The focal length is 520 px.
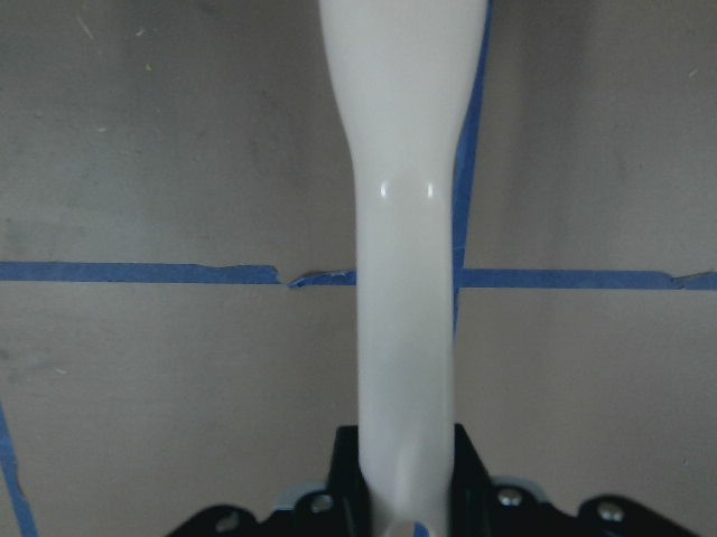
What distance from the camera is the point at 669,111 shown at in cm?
22.2

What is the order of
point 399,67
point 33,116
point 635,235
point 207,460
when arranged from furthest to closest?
point 207,460
point 635,235
point 33,116
point 399,67

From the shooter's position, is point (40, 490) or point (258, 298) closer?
point (258, 298)

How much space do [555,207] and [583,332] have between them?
71mm

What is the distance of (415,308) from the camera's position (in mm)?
125

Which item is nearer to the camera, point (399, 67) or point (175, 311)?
point (399, 67)

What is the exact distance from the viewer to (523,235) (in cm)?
24.3

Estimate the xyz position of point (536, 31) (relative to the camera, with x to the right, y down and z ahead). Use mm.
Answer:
(71, -96, 208)

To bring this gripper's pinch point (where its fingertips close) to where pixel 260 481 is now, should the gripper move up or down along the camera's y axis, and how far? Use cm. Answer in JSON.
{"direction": "down", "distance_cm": 6.5}

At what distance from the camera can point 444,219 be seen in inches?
5.05

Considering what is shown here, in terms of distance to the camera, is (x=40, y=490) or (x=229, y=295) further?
(x=40, y=490)

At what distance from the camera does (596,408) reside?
286 millimetres

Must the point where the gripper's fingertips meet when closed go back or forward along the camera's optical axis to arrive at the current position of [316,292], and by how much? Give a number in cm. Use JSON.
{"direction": "forward", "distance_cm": 9.4}

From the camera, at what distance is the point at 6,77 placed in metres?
0.21

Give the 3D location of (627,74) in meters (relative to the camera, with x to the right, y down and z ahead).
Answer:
(0.112, -0.082, 0.216)

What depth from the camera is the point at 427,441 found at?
12.6cm

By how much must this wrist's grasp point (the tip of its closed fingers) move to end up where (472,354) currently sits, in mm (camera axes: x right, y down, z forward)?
(46, -14, 109)

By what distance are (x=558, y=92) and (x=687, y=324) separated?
0.14 m

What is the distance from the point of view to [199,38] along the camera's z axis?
208 millimetres

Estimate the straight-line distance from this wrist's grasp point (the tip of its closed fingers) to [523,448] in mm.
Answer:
164

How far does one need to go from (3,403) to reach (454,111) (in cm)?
28.3

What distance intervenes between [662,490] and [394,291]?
28.6 centimetres

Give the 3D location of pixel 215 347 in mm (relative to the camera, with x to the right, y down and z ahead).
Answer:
(-74, 39, 265)

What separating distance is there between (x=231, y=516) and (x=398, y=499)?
4.1 cm

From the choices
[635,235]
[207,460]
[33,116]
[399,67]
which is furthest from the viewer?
[207,460]

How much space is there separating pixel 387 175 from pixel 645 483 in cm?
28.9

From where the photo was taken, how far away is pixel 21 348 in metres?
0.26
